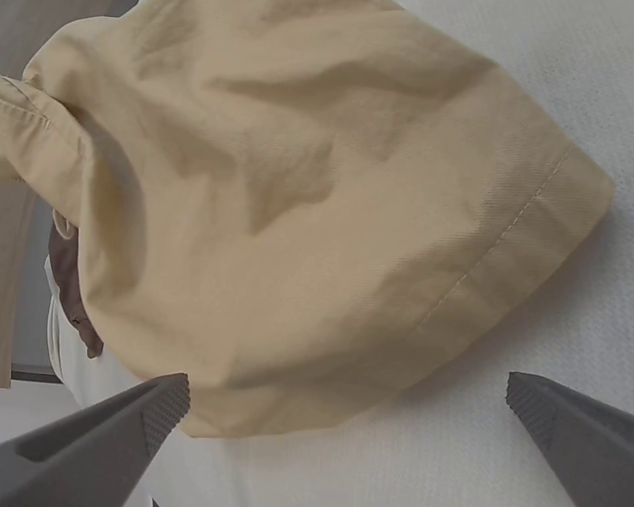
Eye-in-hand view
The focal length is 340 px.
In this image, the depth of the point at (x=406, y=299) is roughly 9.5 cm.
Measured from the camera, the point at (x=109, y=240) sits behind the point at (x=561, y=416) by 9.6 cm.
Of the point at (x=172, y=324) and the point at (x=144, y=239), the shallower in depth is the point at (x=172, y=324).
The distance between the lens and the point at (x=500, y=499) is 9.2 cm.
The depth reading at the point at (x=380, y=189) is 11.1 cm.
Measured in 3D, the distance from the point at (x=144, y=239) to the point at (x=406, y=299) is 13.9 cm.
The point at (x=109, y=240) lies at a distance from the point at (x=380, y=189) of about 13.9 cm.
